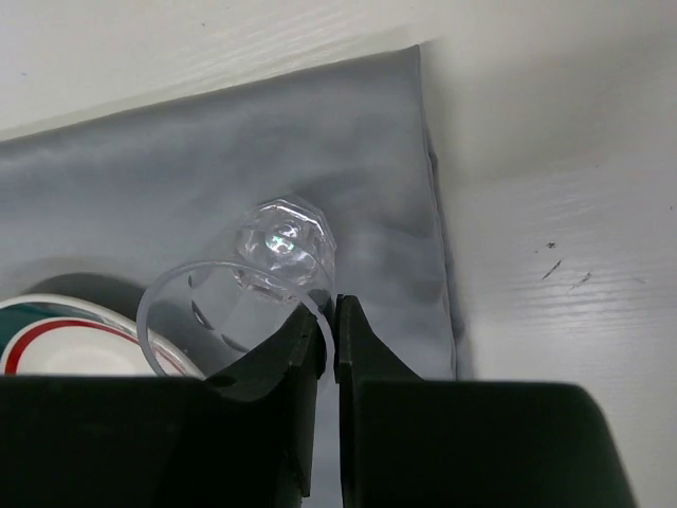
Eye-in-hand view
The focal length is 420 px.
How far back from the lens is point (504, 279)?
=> 0.188 m
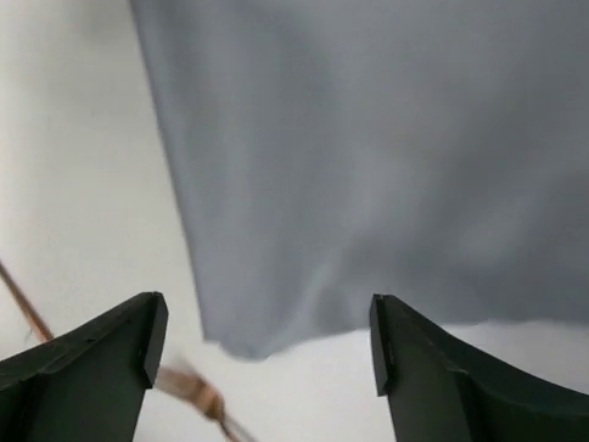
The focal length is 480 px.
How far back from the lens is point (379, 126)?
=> 0.226 m
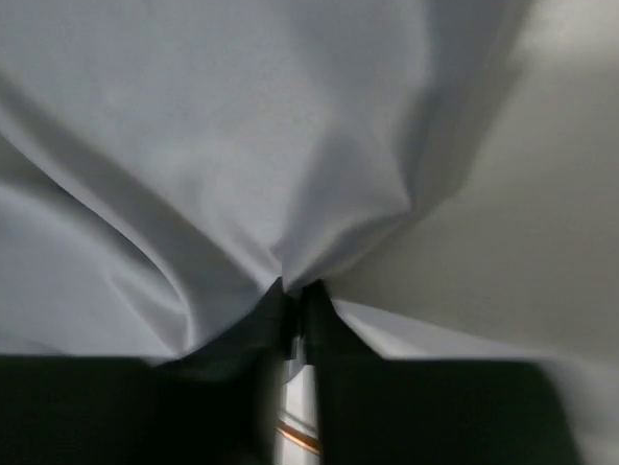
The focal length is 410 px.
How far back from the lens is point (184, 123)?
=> 0.138 m
